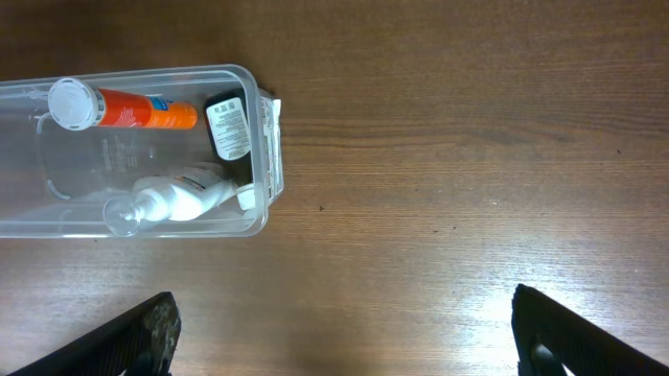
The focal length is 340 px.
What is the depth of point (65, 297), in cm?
42.9
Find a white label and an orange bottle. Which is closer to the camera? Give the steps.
White label: pixel (226, 115), depth ~ 31.3 cm
Orange bottle: pixel (85, 106), depth ~ 22.4 cm
Compare the depths: 22.4 < 31.3
Closer to the camera: orange bottle
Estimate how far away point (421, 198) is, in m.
0.345
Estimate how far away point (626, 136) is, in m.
0.310
